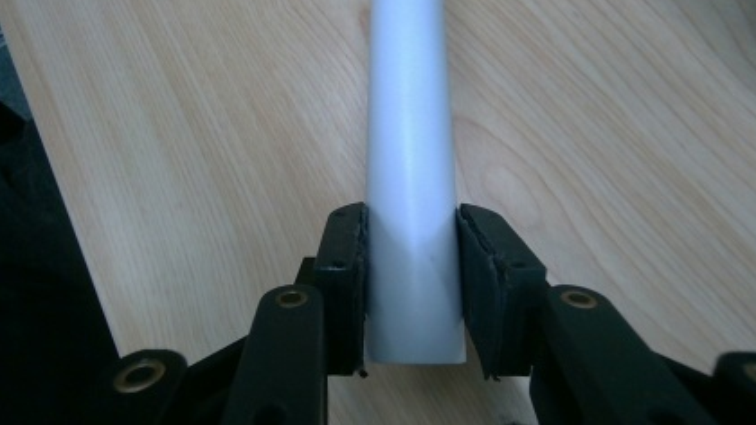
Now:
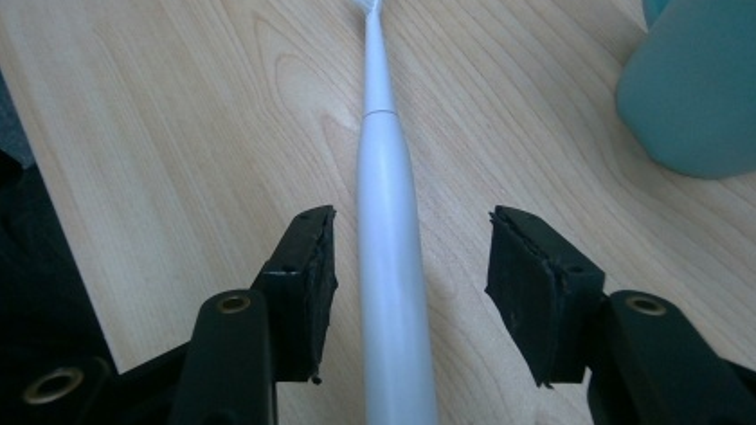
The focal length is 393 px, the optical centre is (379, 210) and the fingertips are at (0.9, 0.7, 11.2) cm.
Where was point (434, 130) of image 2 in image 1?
[503, 21]
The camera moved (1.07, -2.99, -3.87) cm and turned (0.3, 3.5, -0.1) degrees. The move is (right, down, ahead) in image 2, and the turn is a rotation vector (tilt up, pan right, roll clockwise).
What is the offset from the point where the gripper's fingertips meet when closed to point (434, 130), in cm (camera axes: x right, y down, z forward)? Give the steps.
In image 1: (503, 21)
Lens distortion: small
Without the rotation = (503, 21) rotated by (-0.3, -3.5, 0.1) degrees = (477, 27)
Parallax in y = 27 − 130 = -103 px
Pixels from centre = 27 − 210 = -183 px
Depth = (focal length × move down − pixels from centre × move ahead) / parallax = (393 × (-2.99) − (-183) × (-3.87)) / (-103) = (-1175.07 − 708.21) / (-103) = -1883.28 / (-103) = 18.3 cm
Right of the camera = (x − centre x) × depth / focal length = (434 − 379) × 18.3 / 393 = 2.6 cm
Down from the camera = (y − centre y) × depth / focal length = (130 − 210) × 18.3 / 393 = -3.7 cm
Offset = (right, down, depth) − fingertips = (2.6, -3.7, 18.3) − (0.9, 0.7, 11.2) = (1.7, -4.4, 7.1) cm
Between the fingers? no
